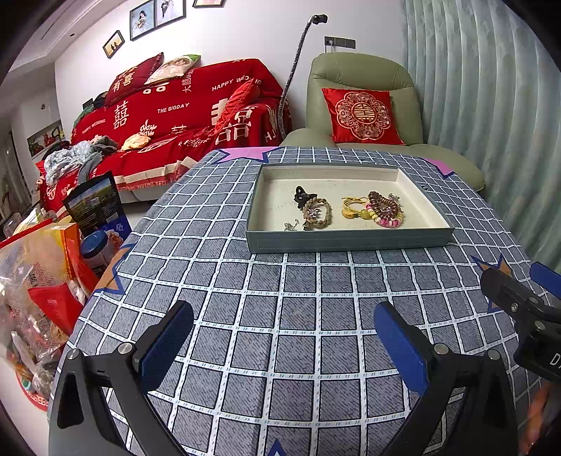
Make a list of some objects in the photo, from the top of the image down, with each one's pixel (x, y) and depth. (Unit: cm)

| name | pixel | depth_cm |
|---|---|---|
| green armchair | [334, 70] | 102.4 |
| red cushion | [249, 92] | 96.0 |
| red cushion | [359, 116] | 96.0 |
| red covered sofa | [180, 116] | 135.6 |
| beaded bracelet | [386, 212] | 29.6 |
| yellow bracelet | [349, 213] | 30.6 |
| beaded bracelet | [310, 214] | 30.5 |
| shallow rectangular box | [275, 221] | 31.1 |

